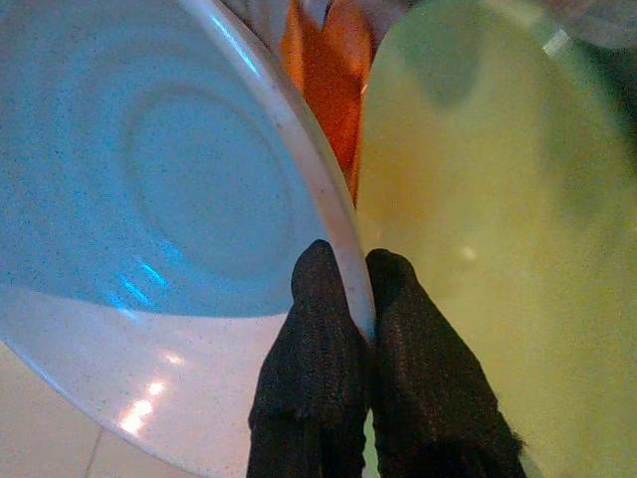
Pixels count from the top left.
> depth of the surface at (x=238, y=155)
126 millimeters
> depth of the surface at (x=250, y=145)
121 millimeters
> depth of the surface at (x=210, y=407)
168 millimeters
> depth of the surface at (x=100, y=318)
185 millimeters
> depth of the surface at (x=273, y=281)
147 millimeters
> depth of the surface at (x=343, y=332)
68 millimeters
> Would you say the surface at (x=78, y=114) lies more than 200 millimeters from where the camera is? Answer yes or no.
No
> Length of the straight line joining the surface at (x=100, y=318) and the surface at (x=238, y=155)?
114 millimeters
